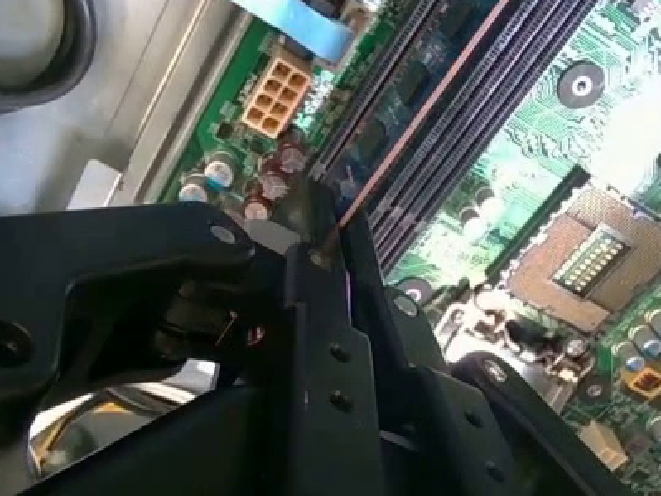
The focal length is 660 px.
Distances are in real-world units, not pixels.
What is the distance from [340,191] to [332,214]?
0.014 meters

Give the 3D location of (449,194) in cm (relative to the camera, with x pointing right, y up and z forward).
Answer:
(3.3, 1.5, 18.5)

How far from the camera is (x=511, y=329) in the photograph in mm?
205

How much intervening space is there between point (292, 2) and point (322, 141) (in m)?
0.039

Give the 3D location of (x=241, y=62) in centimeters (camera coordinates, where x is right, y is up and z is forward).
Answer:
(-2.3, 4.7, 16.5)

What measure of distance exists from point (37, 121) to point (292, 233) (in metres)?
0.097

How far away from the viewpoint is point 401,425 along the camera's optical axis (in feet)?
0.320

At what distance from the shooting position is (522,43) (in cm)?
15.9

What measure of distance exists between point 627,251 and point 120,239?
155 mm

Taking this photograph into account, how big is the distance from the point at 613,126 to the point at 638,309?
6.2 cm

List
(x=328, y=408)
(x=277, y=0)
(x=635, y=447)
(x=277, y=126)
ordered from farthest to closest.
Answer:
1. (x=635, y=447)
2. (x=277, y=126)
3. (x=277, y=0)
4. (x=328, y=408)

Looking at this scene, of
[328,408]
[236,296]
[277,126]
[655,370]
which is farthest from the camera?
[655,370]

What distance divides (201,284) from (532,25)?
0.344ft

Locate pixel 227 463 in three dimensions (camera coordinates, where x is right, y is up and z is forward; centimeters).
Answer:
(-1.2, -2.5, 7.5)

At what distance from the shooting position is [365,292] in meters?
0.129

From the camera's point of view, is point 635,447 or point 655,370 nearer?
point 655,370

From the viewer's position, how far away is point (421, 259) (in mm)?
195

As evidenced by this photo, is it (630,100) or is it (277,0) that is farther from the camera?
(630,100)

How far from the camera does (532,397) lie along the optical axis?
0.116 metres

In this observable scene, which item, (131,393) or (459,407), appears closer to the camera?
(459,407)

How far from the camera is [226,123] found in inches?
6.70

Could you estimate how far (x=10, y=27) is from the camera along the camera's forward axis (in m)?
0.171

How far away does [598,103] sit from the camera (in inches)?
6.82
